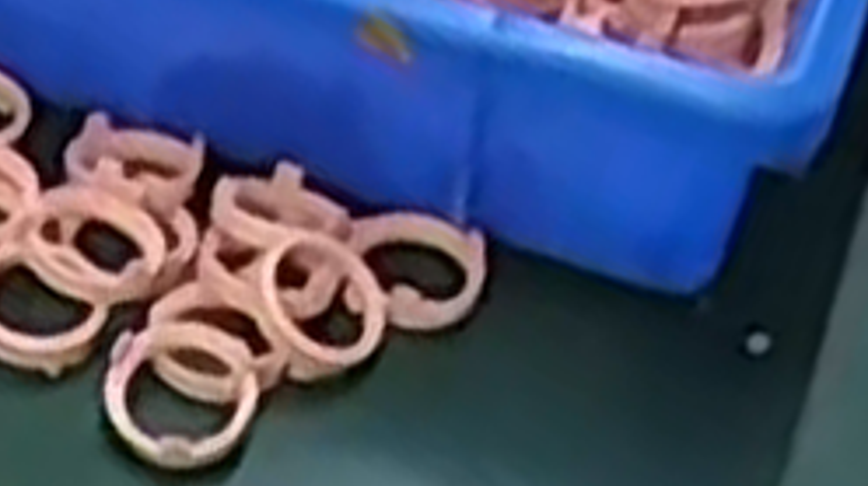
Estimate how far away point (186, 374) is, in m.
0.477
